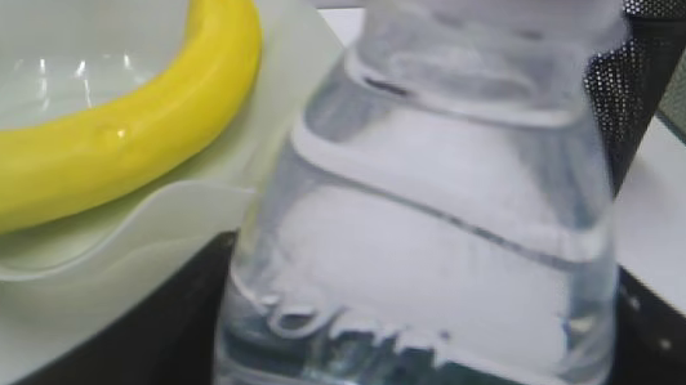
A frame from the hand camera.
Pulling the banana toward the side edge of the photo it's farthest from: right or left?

Right

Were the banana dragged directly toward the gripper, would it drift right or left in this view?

Right

